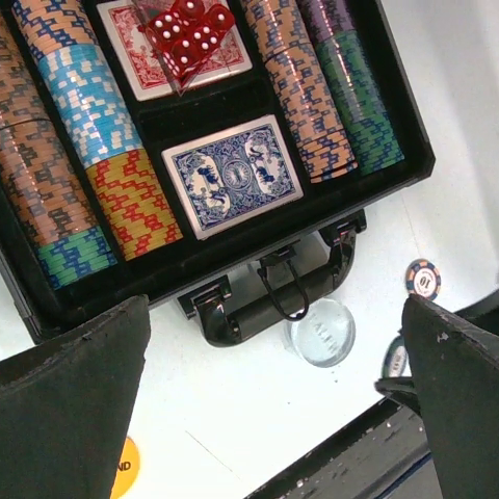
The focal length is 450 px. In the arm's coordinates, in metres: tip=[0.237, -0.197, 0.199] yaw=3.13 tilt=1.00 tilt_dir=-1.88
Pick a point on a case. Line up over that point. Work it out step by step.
Case: pixel (179, 270)
Going straight down, the gripper lands at: (180, 294)
Offset right in the image: about 0.002 m
Offset up in the image: about 0.014 m
Image right, in the arm's axes = (cos(yaw), sin(yaw)) = (cos(3.13), sin(3.13)) = (-1.000, 0.012)
Image up, in the arm's axes = (-sin(yaw), cos(yaw)) = (-0.012, -1.000)
Move = offset right * image right + offset up * image up = 0.002 * (-1.000, 0.012) + 0.014 * (-0.012, -1.000) = (-0.002, -0.014) m
Goal = tip + move = (0.237, -0.197) + (-0.002, -0.014) = (0.235, -0.211) m
Length of the move = sqrt((-0.002)^2 + (-0.014)^2) = 0.014 m
Lined up to begin with (within 0.02 m)? 0.014 < 0.02, so yes
